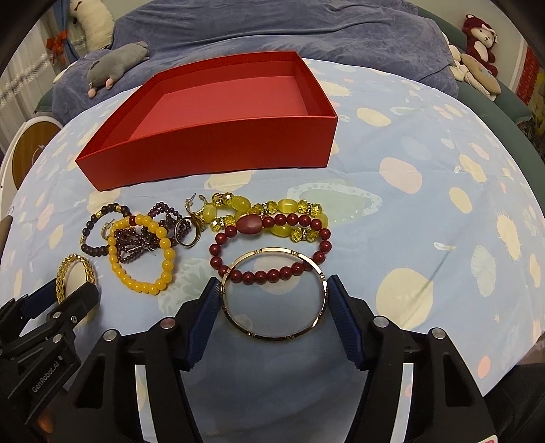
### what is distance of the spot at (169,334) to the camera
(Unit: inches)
The depth is 2.6 in.

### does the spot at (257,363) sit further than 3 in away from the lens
yes

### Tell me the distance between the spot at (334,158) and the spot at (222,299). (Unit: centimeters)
~14.6 cm

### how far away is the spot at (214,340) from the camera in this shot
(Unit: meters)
It's 0.106 m away.

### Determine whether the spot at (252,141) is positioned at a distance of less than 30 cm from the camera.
yes

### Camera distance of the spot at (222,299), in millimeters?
It's 117 mm away.

